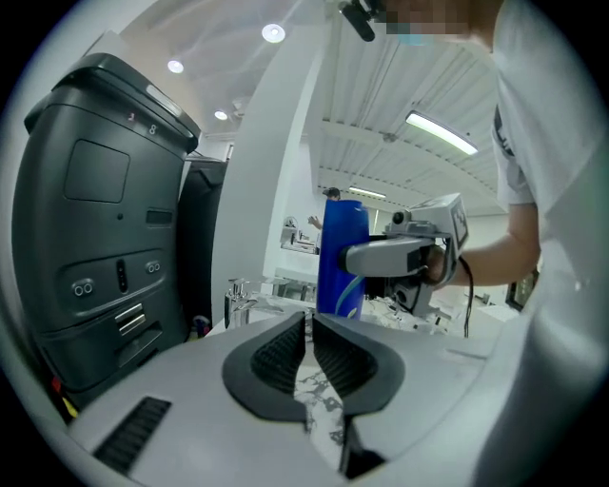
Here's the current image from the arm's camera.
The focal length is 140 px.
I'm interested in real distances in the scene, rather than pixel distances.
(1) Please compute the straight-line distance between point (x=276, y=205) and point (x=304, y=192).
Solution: Approx. 491cm
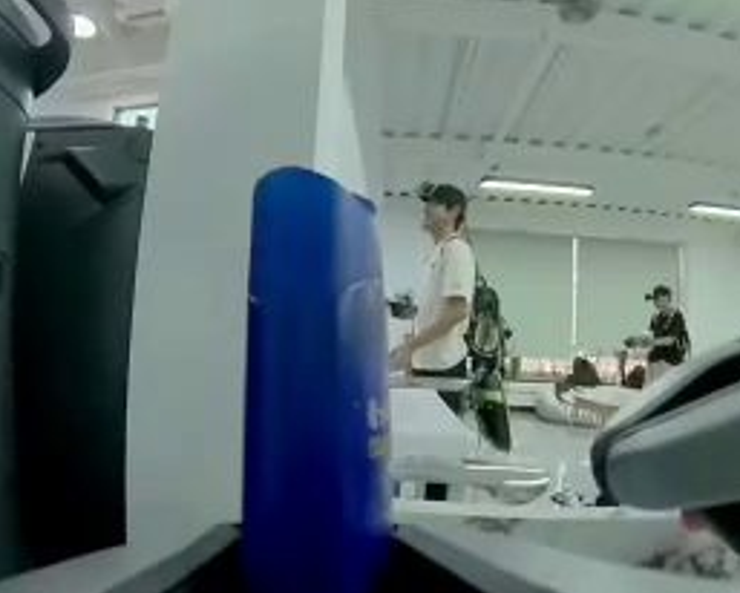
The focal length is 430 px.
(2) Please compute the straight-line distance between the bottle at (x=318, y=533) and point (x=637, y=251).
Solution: Approx. 541cm
